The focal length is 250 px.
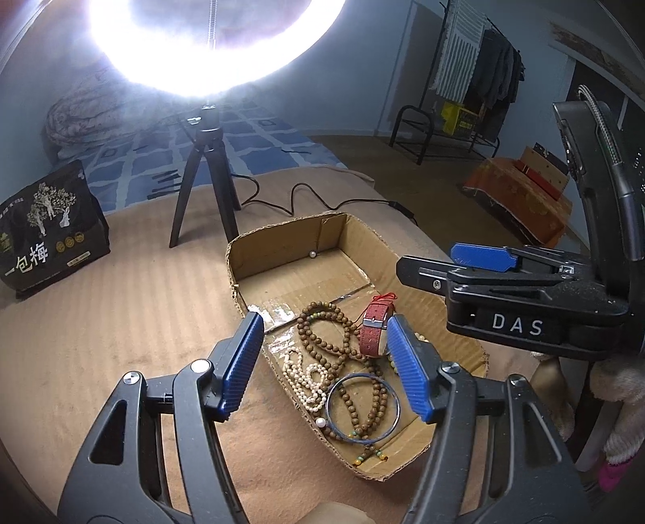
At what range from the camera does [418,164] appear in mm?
1620

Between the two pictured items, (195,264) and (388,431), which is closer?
(388,431)

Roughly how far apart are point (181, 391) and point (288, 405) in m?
0.169

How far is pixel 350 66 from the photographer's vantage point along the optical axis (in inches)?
54.50

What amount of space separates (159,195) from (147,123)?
0.573m

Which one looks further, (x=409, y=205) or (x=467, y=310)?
(x=409, y=205)

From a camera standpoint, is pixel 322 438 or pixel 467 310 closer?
pixel 467 310

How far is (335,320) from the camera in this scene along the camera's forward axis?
27.1 cm

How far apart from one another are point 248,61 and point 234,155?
1.363ft

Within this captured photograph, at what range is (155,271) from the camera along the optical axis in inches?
10.81

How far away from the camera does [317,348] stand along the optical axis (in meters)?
0.242

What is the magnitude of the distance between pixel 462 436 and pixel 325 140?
182.8 centimetres

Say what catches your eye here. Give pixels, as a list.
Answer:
- pearl strand (306, 375)

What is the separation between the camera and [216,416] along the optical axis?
6.1 centimetres

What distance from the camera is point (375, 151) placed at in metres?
1.649

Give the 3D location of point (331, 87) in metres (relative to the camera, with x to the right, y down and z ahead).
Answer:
(0.061, -1.169, 1.462)

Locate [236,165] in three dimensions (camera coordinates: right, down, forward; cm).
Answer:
(-20.0, -20.4, 52.4)

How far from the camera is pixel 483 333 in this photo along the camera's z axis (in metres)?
0.077
